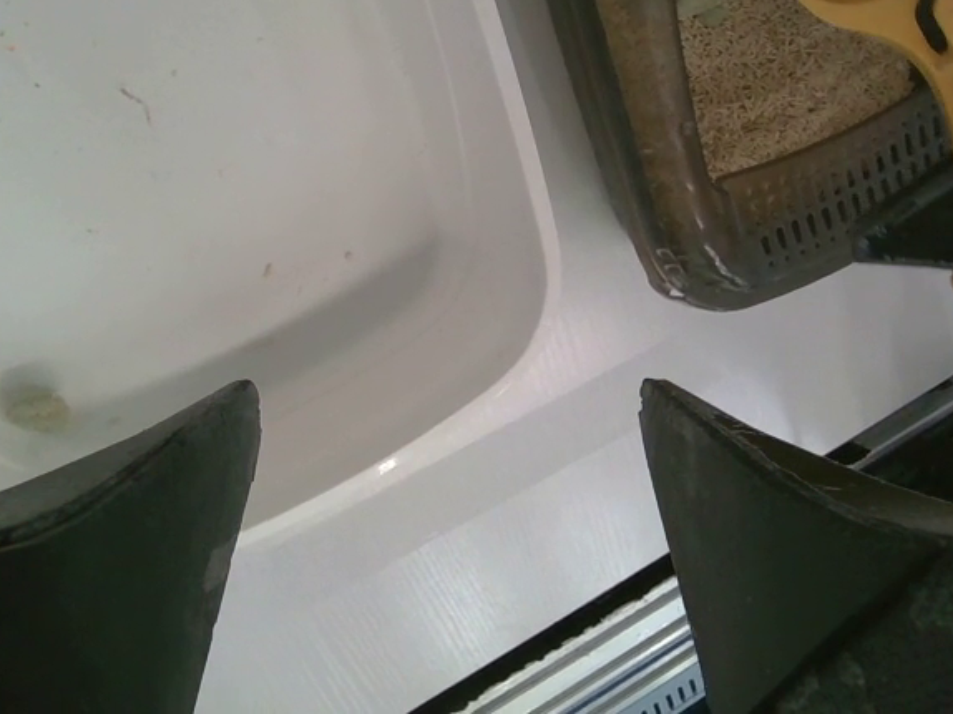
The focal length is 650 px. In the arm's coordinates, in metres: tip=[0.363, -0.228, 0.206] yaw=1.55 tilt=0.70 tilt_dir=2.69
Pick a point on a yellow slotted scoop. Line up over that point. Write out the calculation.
Yellow slotted scoop: at (920, 0)
Where the gripper would land: (331, 266)
Gap right in the image ≈ 0.208 m
Gap up in the image ≈ 0.108 m
Image right, in the arm's axes = (cos(yaw), sin(yaw)) = (cos(1.55), sin(1.55)) = (0.021, 1.000)
Image up, in the arm's axes = (-sin(yaw), cos(yaw)) = (-1.000, 0.021)
Move = gap right × image right + gap up × image up = 0.208 × (0.021, 1.000) + 0.108 × (-1.000, 0.021) = (-0.104, 0.210) m
Target = tip + move = (0.363, -0.228) + (-0.104, 0.210) = (0.259, -0.018) m
Distance to move = √((-0.104)² + 0.210²) = 0.234 m
Lined up already (within 0.02 m)? 0.234 ≥ 0.02, so no
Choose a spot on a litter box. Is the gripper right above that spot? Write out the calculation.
Litter box: at (728, 241)
Where the gripper would land: (331, 266)
Gap right in the image ≈ 0.172 m
Gap up in the image ≈ 0.014 m
Image right, in the arm's axes = (cos(yaw), sin(yaw)) = (cos(1.55), sin(1.55)) = (0.021, 1.000)
Image up, in the arm's axes = (-sin(yaw), cos(yaw)) = (-1.000, 0.021)
Move = gap right × image right + gap up × image up = 0.172 × (0.021, 1.000) + 0.014 × (-1.000, 0.021) = (-0.010, 0.172) m
Target = tip + move = (0.363, -0.228) + (-0.010, 0.172) = (0.353, -0.056) m
Distance to move = √((-0.010)² + 0.172²) = 0.172 m
Lined up (within 0.02 m)? 0.172 ≥ 0.02, so no
